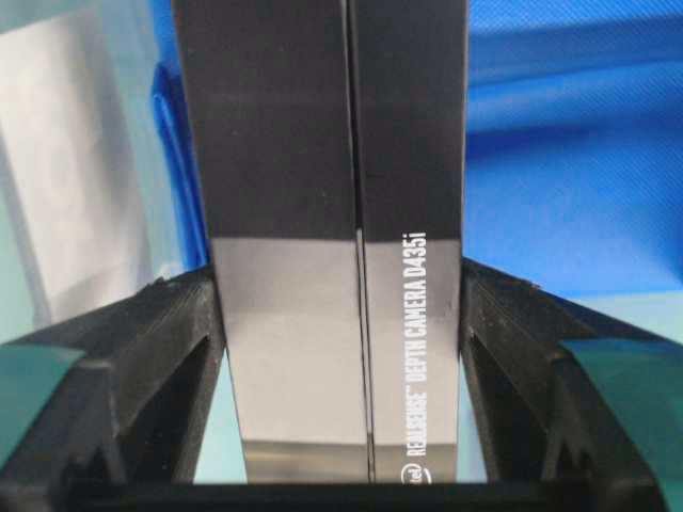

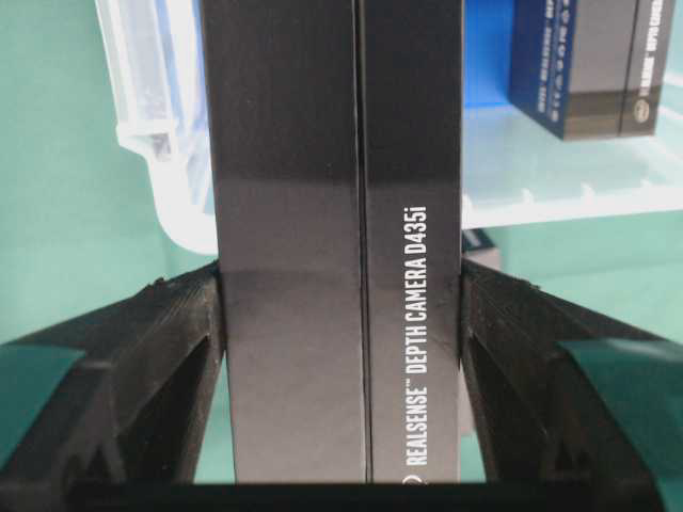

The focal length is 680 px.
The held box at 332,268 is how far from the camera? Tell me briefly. About 15.2 cm.
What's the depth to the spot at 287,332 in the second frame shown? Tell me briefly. 15.6 cm, roughly.
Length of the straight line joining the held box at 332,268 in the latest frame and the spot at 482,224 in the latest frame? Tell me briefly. I'd say 20.6 cm.
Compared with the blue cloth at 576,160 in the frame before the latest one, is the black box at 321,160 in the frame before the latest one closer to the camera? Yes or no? Yes.
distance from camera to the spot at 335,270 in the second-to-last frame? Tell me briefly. Around 14.9 cm.
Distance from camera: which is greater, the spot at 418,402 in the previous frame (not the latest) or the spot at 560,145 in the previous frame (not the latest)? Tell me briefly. The spot at 560,145 in the previous frame (not the latest) is farther.
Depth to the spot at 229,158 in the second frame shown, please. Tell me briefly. Around 14.6 cm.
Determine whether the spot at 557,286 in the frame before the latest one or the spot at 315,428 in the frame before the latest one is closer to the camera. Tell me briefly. The spot at 315,428 in the frame before the latest one is in front.
